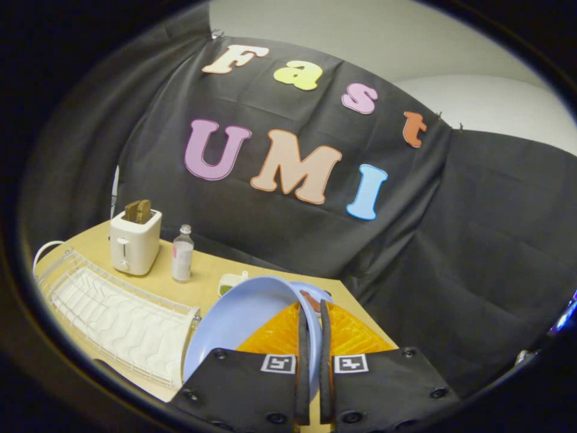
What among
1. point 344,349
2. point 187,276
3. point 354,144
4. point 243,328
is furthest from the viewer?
point 354,144

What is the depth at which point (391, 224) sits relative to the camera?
3.173ft

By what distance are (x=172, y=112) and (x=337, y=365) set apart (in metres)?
1.19

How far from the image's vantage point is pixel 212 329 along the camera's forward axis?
0.602 feet

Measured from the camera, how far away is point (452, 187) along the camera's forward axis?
34.13 inches

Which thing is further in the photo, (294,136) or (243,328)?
(294,136)

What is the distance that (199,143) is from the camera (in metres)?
0.82

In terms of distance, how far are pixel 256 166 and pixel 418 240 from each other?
99.2 cm

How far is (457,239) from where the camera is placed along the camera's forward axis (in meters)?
0.76

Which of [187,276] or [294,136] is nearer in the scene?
[187,276]

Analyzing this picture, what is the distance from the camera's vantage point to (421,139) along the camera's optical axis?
93.7 cm

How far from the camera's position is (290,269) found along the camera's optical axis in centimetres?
94.5

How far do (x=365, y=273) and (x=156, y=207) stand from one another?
3.846ft

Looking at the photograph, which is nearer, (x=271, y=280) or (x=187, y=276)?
(x=271, y=280)

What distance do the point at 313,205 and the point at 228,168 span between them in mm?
443

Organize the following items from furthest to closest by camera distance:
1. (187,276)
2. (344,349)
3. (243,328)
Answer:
(187,276) → (243,328) → (344,349)

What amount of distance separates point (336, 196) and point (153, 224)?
2.566ft

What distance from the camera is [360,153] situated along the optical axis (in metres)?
0.92

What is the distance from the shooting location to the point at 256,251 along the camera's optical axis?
0.92 m

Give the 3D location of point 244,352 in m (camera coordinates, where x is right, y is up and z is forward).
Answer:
(-0.022, -0.065, 0.063)

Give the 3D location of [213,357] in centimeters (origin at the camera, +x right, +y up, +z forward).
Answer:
(-3.5, -6.6, 5.7)

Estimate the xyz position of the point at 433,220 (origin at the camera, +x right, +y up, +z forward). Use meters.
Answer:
(0.839, -0.017, 0.923)

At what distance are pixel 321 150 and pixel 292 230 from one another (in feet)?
1.49
